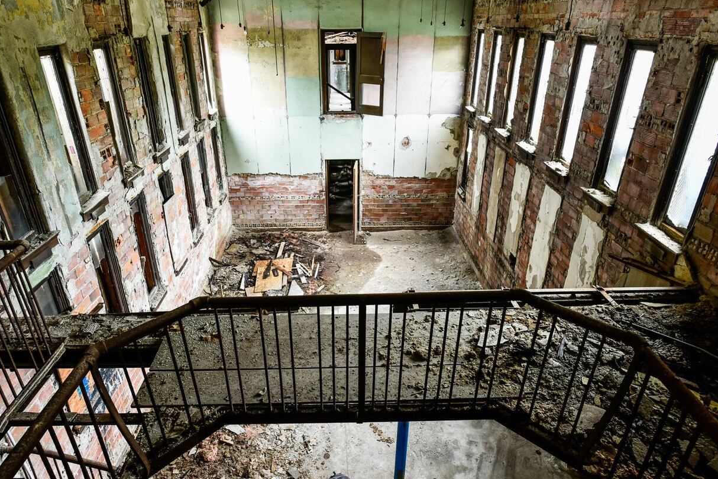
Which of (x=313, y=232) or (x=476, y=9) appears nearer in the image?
(x=476, y=9)

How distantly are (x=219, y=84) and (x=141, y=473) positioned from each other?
8.31 m

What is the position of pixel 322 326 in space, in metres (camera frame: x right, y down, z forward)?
(-0.31, 0.73, 3.63)

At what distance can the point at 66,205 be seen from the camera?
4.06 metres

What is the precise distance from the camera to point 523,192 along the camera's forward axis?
256 inches

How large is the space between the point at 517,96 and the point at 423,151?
10.8 ft

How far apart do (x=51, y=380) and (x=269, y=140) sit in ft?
22.6

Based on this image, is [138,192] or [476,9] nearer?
[138,192]

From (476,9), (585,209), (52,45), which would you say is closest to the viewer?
(52,45)

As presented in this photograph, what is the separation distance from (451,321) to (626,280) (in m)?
1.87

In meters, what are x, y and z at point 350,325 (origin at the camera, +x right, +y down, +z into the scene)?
(-0.09, 0.79, 3.98)

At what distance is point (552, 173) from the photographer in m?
5.55

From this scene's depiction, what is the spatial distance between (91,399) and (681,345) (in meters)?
5.32

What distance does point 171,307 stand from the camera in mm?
6572

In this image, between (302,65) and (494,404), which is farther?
(302,65)

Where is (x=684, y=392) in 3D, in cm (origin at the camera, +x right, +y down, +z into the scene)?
(133, 62, 181)

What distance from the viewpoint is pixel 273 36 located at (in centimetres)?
890

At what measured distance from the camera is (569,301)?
3704 millimetres

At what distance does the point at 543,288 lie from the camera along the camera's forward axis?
6.05m

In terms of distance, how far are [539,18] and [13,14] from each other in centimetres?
602

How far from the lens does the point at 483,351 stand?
9.19 feet

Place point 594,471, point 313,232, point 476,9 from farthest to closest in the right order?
point 313,232
point 476,9
point 594,471

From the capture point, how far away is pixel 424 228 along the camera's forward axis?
1071 cm
